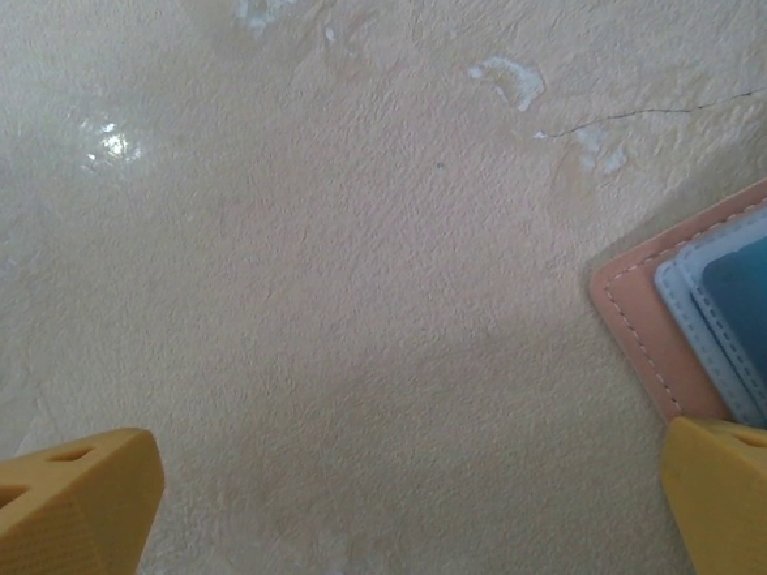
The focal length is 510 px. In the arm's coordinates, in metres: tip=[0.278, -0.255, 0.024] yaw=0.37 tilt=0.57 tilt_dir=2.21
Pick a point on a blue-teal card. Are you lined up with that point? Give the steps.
Blue-teal card: at (765, 287)
Going straight down, the gripper lands at: (413, 432)
Error right in the picture ≈ 0.062 m
Error up in the picture ≈ 0.029 m
Picture right, in the arm's axes = (cos(yaw), sin(yaw)) = (cos(0.37), sin(0.37)) = (0.932, 0.362)
Picture up, in the arm's axes = (-sin(yaw), cos(yaw)) = (-0.362, 0.932)
Move = error right × picture right + error up × picture up = 0.062 × (0.932, 0.362) + 0.029 × (-0.362, 0.932) = (0.047, 0.049) m
Target = tip + move = (0.278, -0.255) + (0.047, 0.049) = (0.325, -0.206) m
Distance to move = √(0.047² + 0.049²) = 0.068 m
Lined up (within 0.02 m)? 0.068 ≥ 0.02, so no
